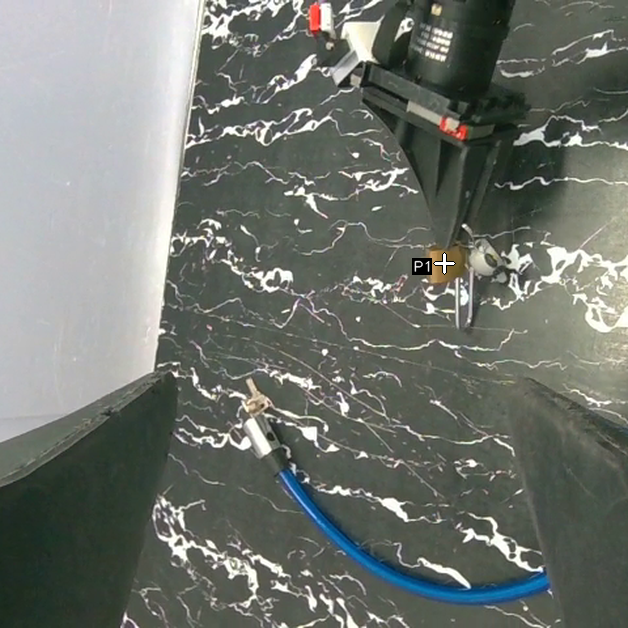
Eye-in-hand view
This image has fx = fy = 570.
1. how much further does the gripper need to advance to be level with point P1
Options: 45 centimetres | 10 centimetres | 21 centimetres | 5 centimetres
21 centimetres
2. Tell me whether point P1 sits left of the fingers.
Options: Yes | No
No
